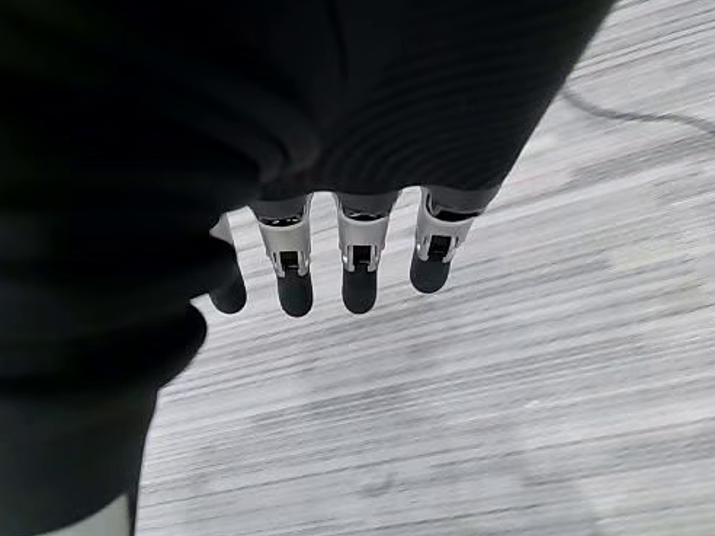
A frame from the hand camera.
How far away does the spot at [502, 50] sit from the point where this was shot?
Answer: Looks like 7.0 cm.
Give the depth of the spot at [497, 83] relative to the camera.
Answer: 7.7 cm or so.
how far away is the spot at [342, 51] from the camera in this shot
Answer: I'd estimate 6.4 cm.
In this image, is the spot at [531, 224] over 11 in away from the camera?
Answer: yep
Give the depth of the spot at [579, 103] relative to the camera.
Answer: That's 70.9 cm.
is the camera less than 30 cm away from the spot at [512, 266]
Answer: nope
